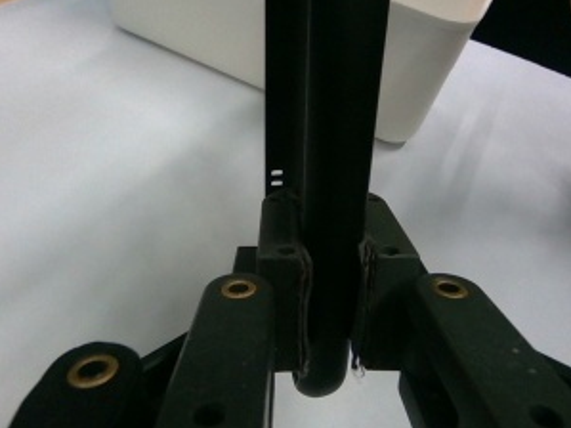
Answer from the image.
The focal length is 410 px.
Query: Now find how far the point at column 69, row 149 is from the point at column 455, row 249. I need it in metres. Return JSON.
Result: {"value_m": 0.24}
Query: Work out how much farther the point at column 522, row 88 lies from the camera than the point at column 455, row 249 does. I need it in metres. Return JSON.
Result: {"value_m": 0.14}
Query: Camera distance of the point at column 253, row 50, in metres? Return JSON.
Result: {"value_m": 0.29}
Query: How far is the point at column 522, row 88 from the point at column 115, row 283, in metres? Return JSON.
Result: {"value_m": 0.38}
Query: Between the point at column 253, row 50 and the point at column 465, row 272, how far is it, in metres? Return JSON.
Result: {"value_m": 0.20}
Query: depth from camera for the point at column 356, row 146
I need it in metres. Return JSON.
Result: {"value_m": 0.07}
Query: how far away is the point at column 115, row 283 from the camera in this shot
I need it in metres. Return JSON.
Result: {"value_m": 0.19}
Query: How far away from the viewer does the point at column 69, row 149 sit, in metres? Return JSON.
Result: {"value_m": 0.25}
